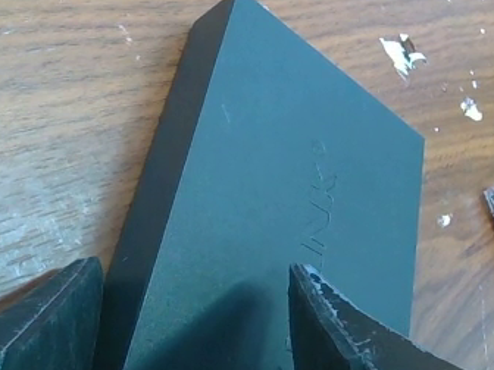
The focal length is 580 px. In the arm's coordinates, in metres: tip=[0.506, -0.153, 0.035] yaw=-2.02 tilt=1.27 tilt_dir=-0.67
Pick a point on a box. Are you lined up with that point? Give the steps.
Box: pixel (290, 204)
Going straight down, the gripper lands at: (193, 273)
Error right in the image: about 0.030 m
Error up in the image: about 0.023 m
Image right, in the arm's axes = (cos(yaw), sin(yaw)) = (cos(-2.02), sin(-2.02)) = (-0.434, -0.901)
Image up, in the arm's axes = (-sin(yaw), cos(yaw)) = (0.901, -0.434)
Move = error right * image right + error up * image up = 0.030 * (-0.434, -0.901) + 0.023 * (0.901, -0.434) = (0.008, -0.037) m
Target = tip + move = (0.506, -0.153) + (0.008, -0.037) = (0.514, -0.190) m
Distance to move = sqrt(0.008^2 + (-0.037)^2) = 0.038 m
Lined up (within 0.02 m)? 0.038 >= 0.02, so no
